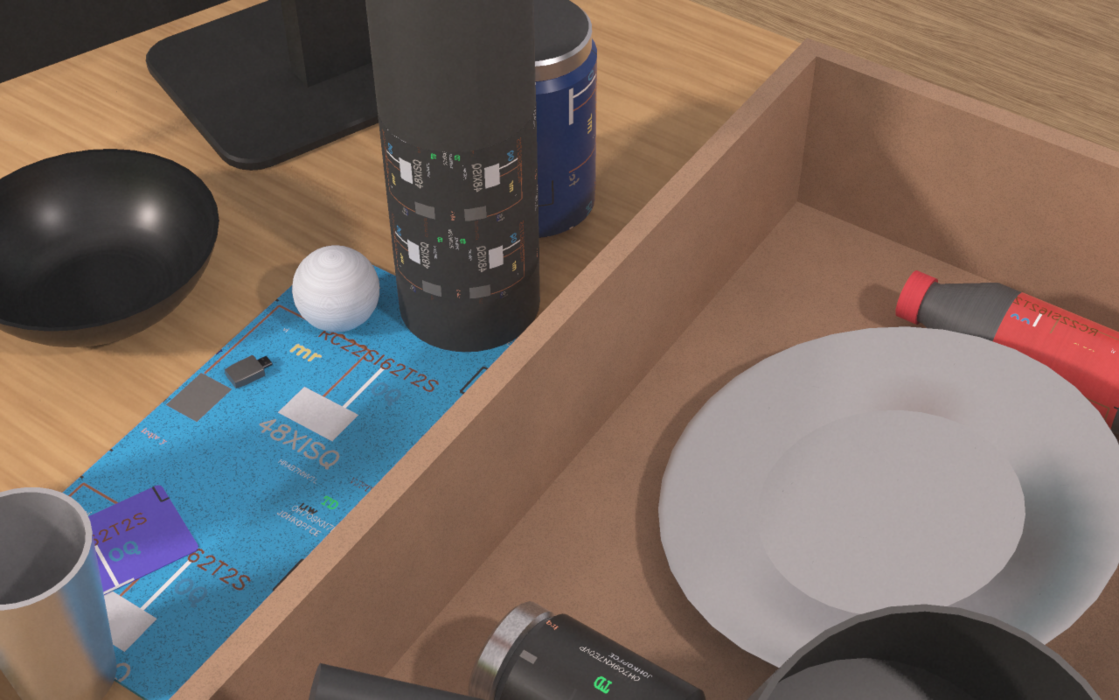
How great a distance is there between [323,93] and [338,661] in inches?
19.86

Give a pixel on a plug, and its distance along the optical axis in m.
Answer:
(247,370), 0.956 m

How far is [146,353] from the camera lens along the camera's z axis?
38.55 inches

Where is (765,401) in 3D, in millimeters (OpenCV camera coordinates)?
(117, 29, 913)

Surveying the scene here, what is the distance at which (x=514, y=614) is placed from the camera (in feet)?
2.525

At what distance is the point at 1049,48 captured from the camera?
2.580m

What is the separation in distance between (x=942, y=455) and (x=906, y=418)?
34 mm

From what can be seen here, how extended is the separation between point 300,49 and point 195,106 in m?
0.084

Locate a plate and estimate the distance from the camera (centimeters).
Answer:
(891, 489), 86.2 centimeters

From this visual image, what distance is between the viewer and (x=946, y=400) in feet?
2.931

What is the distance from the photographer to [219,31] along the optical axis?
1194mm

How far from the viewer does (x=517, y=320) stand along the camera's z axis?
0.973m

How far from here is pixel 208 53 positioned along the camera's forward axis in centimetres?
117.5

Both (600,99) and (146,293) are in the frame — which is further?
(600,99)

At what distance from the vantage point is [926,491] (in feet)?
2.808

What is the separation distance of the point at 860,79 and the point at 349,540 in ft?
1.465

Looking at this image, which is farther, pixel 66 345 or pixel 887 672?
pixel 66 345

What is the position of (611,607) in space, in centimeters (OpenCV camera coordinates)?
(2.7, 13.5, 84.5)

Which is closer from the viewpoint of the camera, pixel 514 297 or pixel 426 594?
pixel 426 594
